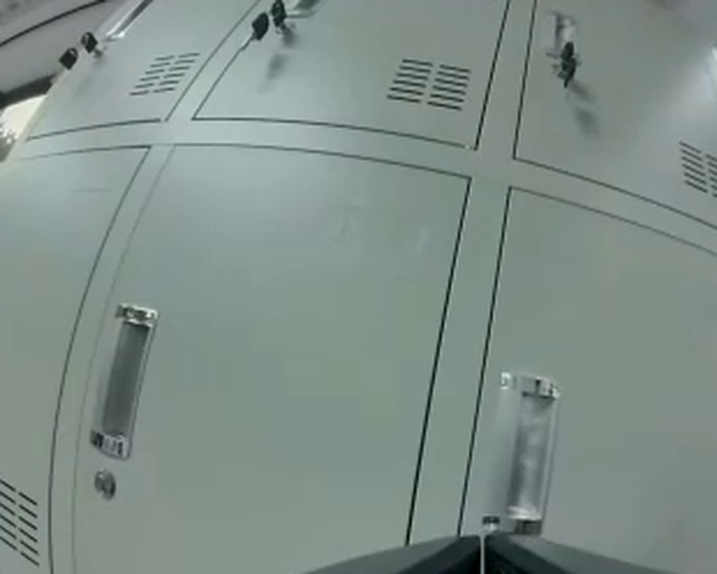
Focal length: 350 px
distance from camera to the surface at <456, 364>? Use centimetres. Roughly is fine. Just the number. 21
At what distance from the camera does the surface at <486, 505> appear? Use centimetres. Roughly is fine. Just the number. 18
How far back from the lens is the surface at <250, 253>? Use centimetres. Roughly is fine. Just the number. 27
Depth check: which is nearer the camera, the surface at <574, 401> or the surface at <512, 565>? surface at <512, 565>
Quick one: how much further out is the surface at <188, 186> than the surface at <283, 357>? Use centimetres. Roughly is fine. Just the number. 7
